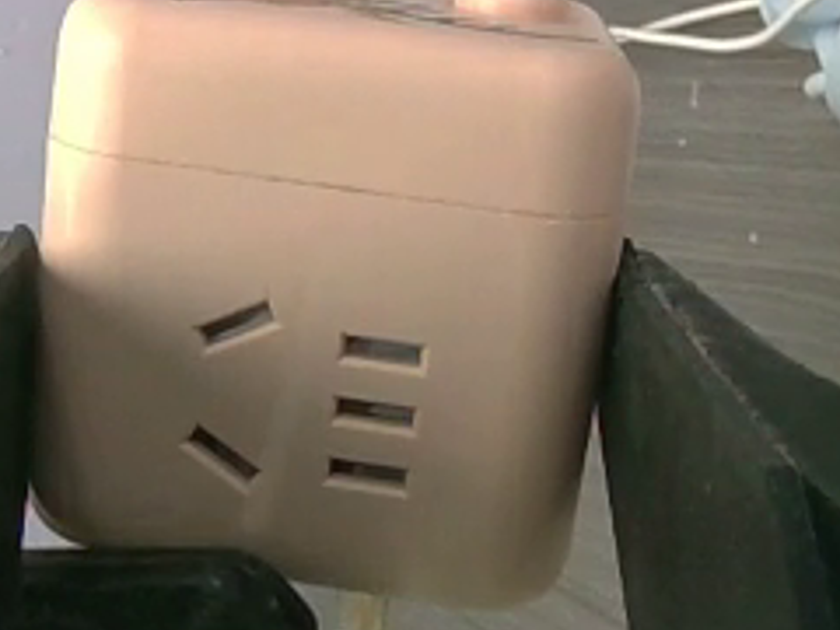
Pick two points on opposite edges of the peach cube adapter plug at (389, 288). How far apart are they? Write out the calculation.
Physical span ≈ 5.4 cm
Opposite edges: (43, 255), (607, 309)
Span in the image = √((607 − 43)² + (309 − 255)²) = 567 px
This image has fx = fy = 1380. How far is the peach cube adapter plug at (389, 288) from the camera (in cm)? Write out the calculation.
Distance from the camera = focal length × physical span / span in the image = 1380 × 5.4 / 567 = 13.1 cm
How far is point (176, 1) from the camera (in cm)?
13.0
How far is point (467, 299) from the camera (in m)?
0.127
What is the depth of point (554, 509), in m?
0.132
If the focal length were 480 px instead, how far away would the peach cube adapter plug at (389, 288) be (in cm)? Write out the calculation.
Distance from the camera = focal length × physical span / span in the image = 480 × 5.4 / 567 = 4.6 cm
